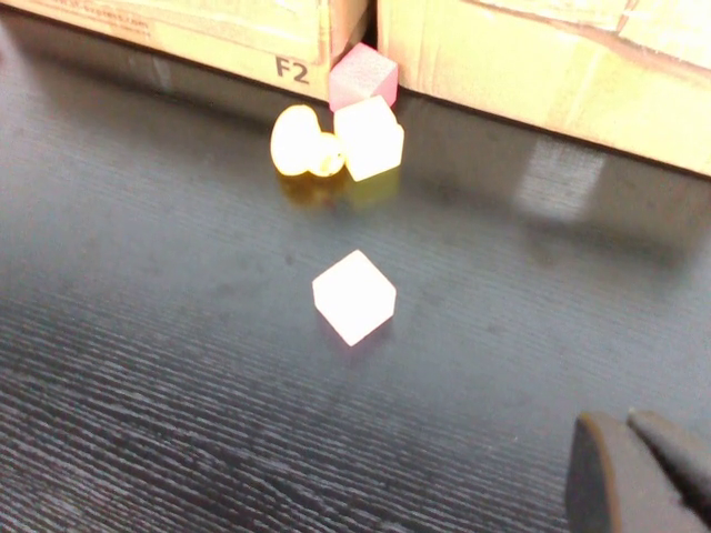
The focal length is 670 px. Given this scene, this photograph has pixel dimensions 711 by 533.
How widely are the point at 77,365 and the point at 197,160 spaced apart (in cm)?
16.4

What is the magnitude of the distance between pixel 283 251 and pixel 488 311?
138 millimetres

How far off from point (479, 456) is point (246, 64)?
12.84 inches

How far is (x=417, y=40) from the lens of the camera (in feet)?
1.583

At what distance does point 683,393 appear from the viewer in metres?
0.405

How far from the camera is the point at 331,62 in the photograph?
1.598 feet

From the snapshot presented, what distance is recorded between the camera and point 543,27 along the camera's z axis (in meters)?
0.432

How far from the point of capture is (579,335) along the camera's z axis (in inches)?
16.54

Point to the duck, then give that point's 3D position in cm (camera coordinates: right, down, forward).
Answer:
(298, 143), at (-3.7, -9.2, 45.2)

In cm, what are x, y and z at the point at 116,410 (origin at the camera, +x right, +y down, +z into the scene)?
(-13.6, 7.4, 39.0)

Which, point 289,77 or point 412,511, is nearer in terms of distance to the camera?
point 412,511

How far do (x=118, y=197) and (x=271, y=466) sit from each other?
0.214 m

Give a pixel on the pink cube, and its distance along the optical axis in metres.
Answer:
(352, 297), 0.397 metres

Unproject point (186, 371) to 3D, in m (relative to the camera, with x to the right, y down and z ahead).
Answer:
(-0.100, 0.054, 0.402)

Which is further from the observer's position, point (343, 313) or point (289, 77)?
point (289, 77)

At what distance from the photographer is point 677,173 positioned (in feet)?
1.603

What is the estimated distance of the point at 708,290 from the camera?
17.32 inches

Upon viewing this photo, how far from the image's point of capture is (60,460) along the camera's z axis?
37.6 cm
